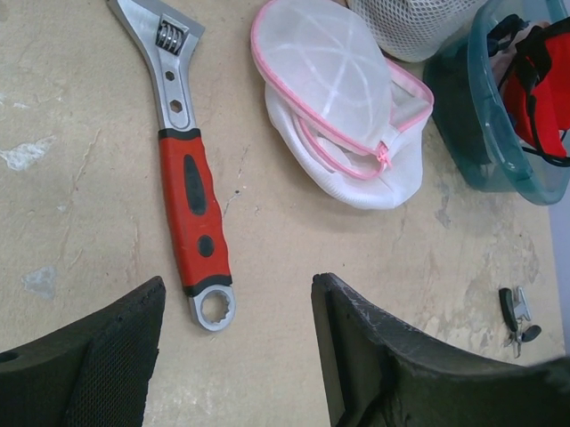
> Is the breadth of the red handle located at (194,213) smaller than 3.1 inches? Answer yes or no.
Yes
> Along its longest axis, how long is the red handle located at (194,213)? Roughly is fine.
4 inches
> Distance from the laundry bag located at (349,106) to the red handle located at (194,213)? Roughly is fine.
6 inches
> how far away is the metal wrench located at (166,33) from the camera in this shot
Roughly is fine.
10 inches
